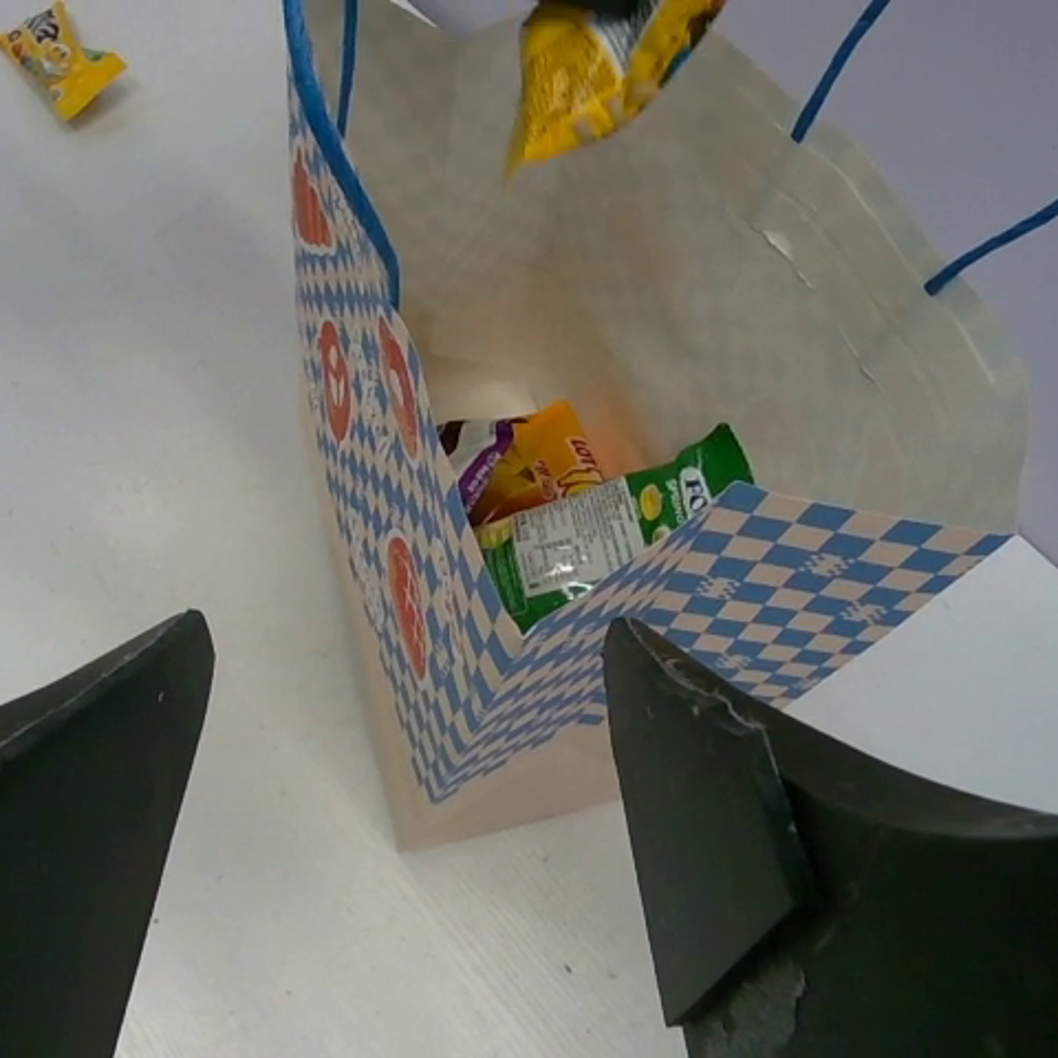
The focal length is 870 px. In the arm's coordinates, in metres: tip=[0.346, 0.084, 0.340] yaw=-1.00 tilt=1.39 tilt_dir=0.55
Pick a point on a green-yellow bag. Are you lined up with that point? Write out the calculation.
Green-yellow bag: at (620, 519)
Where the gripper would land if it went straight down: (371, 885)
Offset right in the image ≈ 0.111 m
Offset up in the image ≈ 0.154 m
Image right, in the arm's axes = (cos(yaw), sin(yaw)) = (cos(-1.00), sin(-1.00)) = (0.540, -0.841)
Image up, in the arm's axes = (-sin(yaw), cos(yaw)) = (0.841, 0.540)
Move = offset right × image right + offset up × image up = 0.111 × (0.540, -0.841) + 0.154 × (0.841, 0.540) = (0.189, -0.010) m
Goal = tip + move = (0.346, 0.084) + (0.189, -0.010) = (0.535, 0.074) m
Distance to move = √(0.189² + (-0.010)²) = 0.189 m
Lined up (within 0.02 m)? 0.189 ≥ 0.02, so no
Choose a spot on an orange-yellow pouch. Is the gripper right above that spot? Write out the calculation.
Orange-yellow pouch: at (558, 457)
Where the gripper would land if it went straight down: (371, 885)
Offset right in the image ≈ 0.091 m
Offset up in the image ≈ 0.212 m
Image right, in the arm's axes = (cos(yaw), sin(yaw)) = (cos(-1.00), sin(-1.00)) = (0.540, -0.841)
Image up, in the arm's axes = (-sin(yaw), cos(yaw)) = (0.841, 0.540)
Move = offset right × image right + offset up × image up = 0.091 × (0.540, -0.841) + 0.212 × (0.841, 0.540) = (0.227, 0.038) m
Goal = tip + move = (0.346, 0.084) + (0.227, 0.038) = (0.573, 0.122) m
Distance to move = √(0.227² + 0.038²) = 0.230 m
Lined up (within 0.02 m)? 0.230 ≥ 0.02, so no
